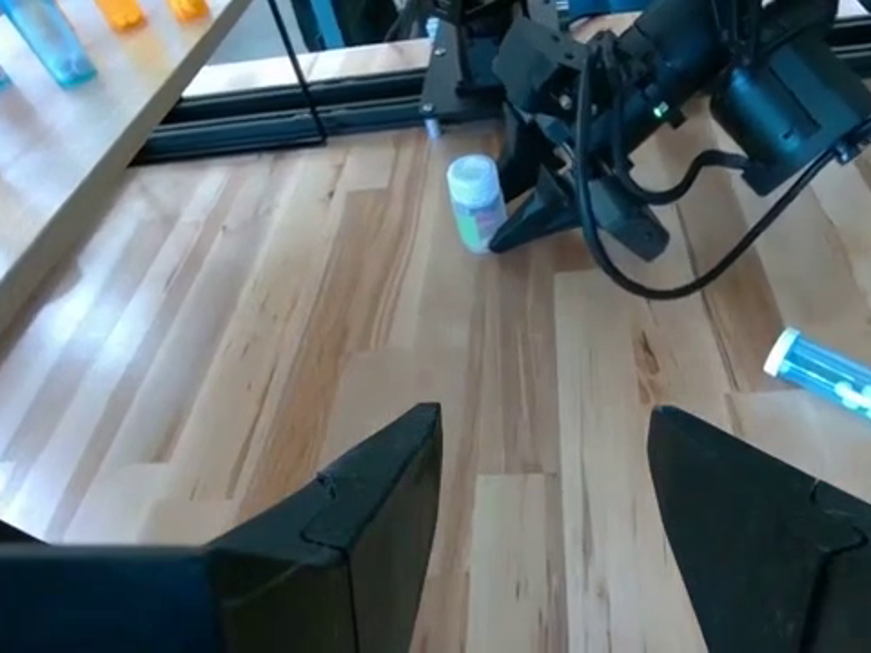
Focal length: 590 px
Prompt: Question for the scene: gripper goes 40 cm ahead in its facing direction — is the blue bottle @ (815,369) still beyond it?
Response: no

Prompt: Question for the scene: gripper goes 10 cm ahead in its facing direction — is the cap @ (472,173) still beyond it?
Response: yes

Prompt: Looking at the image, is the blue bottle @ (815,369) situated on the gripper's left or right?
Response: right

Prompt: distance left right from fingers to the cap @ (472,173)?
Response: 3.0 cm left

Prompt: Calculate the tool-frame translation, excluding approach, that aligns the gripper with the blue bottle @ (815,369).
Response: 14.6 cm right, 6.3 cm down

